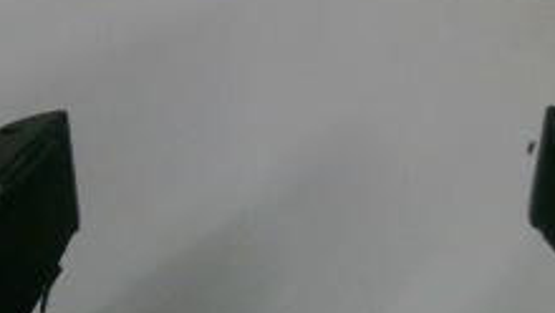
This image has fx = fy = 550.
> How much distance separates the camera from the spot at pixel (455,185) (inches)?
6.7 in
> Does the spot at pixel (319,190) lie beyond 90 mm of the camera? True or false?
true
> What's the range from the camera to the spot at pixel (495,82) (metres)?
0.196 m
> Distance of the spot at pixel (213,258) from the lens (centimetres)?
14.9 cm
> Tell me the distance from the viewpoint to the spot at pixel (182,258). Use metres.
0.148 m
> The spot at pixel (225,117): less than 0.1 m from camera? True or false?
false
